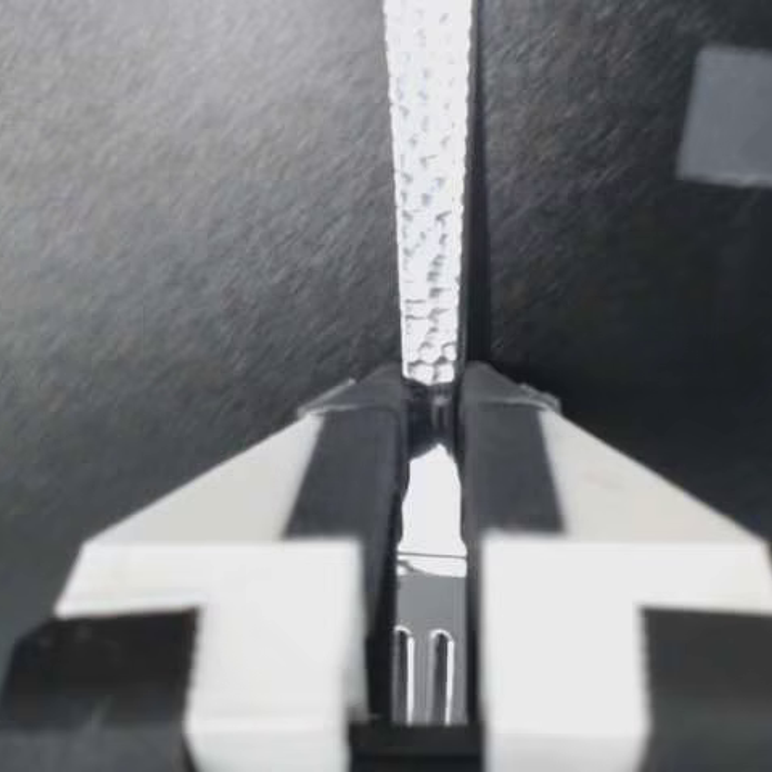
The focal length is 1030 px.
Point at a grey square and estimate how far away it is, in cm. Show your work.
Position in the image: (756, 118)
Edge pixels: (747, 188), (766, 51)
Size in pixels = √((766 - 747)² + (188 - 51)²) = 138 px
True size ≈ 1.7 cm
Distance from the camera = focal length × true size / size in pixels = 1030 × 1.7 / 138 = 12.7 cm
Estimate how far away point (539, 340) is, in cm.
14.2
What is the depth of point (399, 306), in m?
0.141
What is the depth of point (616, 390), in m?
0.143
